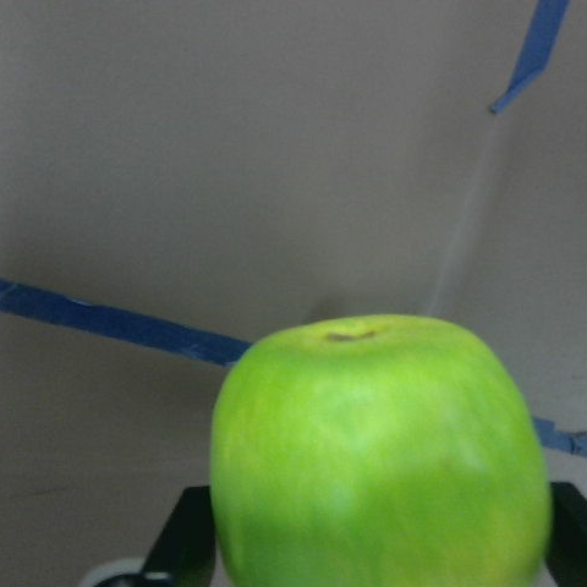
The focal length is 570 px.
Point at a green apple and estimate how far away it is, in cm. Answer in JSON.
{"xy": [378, 461], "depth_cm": 13.3}
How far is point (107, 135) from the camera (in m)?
0.174
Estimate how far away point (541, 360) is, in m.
0.201
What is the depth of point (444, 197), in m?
0.188
